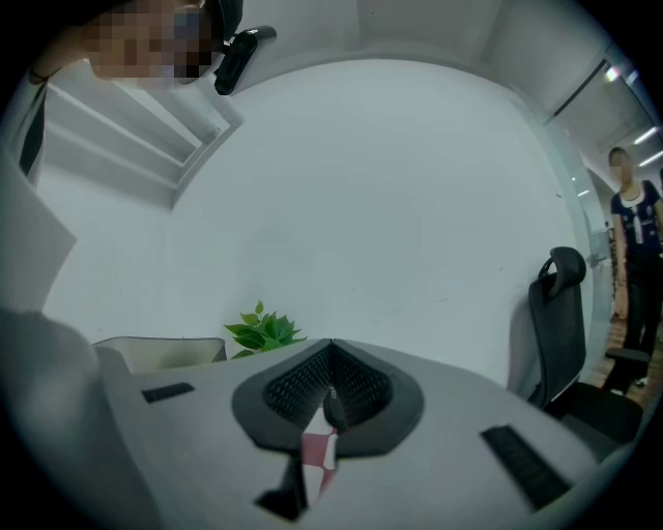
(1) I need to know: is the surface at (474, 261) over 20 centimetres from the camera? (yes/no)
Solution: yes
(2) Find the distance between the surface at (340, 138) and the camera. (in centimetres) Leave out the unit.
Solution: 54.1
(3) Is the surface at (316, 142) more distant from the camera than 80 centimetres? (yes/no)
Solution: no
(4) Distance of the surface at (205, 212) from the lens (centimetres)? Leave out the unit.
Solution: 60.9
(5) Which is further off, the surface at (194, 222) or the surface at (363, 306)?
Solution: surface at (194, 222)
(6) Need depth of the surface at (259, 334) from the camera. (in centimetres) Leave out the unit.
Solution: 37.9
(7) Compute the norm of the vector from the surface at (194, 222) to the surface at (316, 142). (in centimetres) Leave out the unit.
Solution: 68.6
